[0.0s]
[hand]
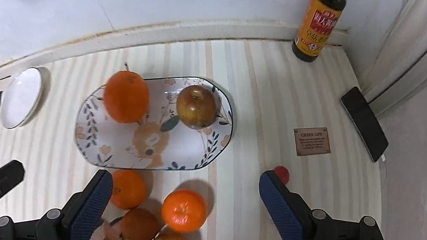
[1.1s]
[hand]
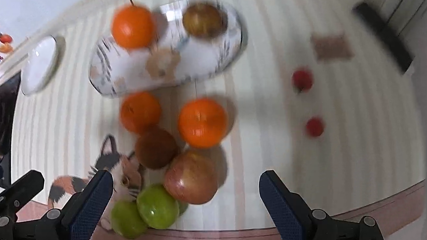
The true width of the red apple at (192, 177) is six centimetres.
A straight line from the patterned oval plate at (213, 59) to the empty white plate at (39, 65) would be forty-nine centimetres long.
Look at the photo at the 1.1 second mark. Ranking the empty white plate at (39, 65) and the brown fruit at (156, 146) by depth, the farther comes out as the empty white plate.
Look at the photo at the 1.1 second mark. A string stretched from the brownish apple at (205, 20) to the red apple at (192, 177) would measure twenty-one centimetres.
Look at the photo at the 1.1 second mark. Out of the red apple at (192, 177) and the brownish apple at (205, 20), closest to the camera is the red apple.
